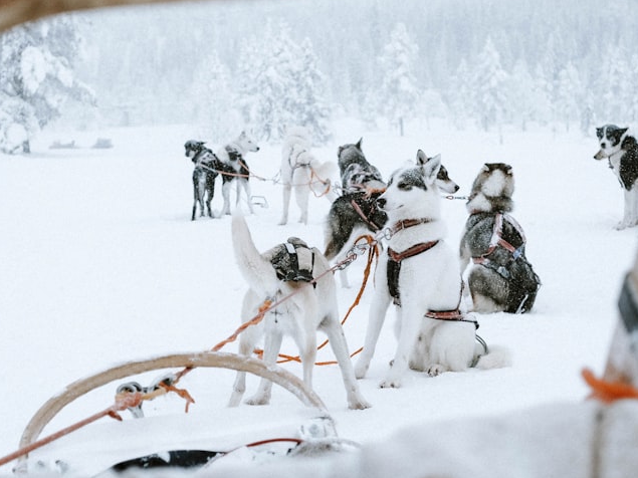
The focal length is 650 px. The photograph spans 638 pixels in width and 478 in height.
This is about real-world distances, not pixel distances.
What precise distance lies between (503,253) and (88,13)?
523 centimetres

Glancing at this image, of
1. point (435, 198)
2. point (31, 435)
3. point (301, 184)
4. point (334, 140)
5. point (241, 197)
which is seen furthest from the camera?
point (334, 140)

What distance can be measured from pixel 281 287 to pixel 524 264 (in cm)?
304

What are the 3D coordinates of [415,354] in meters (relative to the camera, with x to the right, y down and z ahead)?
(0.62, 0.75, 4.19)

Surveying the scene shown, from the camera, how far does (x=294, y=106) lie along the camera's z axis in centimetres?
3510

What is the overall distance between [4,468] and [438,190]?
2.95m

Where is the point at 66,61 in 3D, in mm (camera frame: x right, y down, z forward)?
(-10001, -7026, 25340)

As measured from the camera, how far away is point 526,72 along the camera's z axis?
1953 inches

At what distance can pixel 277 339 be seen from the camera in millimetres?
3419

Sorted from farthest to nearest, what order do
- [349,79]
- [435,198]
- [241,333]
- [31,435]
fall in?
[349,79] → [435,198] → [241,333] → [31,435]

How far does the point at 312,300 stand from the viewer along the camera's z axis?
3.39 meters

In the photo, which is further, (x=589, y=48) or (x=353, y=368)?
(x=589, y=48)

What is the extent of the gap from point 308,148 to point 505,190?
4999 millimetres

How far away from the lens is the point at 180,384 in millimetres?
4055

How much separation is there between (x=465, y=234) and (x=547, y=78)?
48.1m

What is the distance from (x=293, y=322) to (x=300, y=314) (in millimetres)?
55

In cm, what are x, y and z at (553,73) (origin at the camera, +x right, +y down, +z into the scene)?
(1780, -1258, 4975)

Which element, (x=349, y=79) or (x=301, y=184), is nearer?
(x=301, y=184)

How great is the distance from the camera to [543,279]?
22.4 feet

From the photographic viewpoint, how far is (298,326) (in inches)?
131

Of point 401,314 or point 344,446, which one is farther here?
point 401,314

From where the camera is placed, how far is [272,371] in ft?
6.25

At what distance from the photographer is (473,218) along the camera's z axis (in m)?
5.84
